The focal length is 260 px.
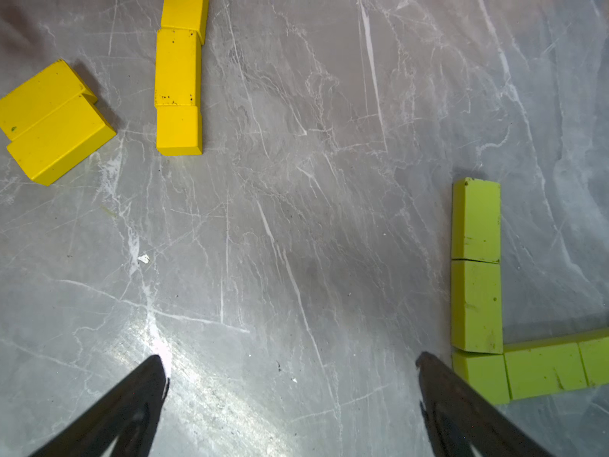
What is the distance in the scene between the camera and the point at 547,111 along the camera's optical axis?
0.825 feet

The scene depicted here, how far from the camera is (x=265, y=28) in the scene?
0.222m

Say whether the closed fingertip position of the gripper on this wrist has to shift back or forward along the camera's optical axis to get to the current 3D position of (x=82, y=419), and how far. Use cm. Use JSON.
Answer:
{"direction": "back", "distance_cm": 3.2}

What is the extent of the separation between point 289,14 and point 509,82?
0.704ft

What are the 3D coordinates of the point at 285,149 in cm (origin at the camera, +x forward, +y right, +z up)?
(21.0, -1.6, 6.1)

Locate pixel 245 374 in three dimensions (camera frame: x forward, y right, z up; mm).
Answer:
(184, -43, -98)

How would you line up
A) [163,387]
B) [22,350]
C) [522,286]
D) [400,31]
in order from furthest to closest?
[400,31] → [522,286] → [22,350] → [163,387]

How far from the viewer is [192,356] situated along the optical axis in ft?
0.591

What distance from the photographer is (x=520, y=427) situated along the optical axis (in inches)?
8.03

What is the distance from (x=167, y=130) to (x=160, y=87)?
0.109 ft

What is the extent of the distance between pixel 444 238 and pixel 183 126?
0.222 metres

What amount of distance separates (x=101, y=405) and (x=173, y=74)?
7.92 inches

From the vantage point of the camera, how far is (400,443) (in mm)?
193

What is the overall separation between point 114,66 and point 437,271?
0.306 metres

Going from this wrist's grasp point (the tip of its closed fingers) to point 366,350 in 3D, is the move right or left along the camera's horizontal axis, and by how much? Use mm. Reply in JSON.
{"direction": "right", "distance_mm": 50}

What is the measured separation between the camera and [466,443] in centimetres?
8.2

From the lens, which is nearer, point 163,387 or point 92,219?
point 163,387

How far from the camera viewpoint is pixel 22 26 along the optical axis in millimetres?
194

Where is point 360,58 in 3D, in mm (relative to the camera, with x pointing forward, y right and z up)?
(231, 50, 143)

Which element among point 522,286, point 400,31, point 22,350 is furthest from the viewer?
point 400,31

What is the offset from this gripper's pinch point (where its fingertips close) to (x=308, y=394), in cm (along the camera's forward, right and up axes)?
(9.2, 0.7, -6.3)

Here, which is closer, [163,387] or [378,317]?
[163,387]

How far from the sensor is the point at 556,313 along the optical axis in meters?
0.221

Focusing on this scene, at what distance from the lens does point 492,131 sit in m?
0.240

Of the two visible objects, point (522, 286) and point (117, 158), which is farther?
point (522, 286)

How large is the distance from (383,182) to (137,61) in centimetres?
22.5

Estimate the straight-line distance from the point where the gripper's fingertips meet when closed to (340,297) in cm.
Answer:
10.9
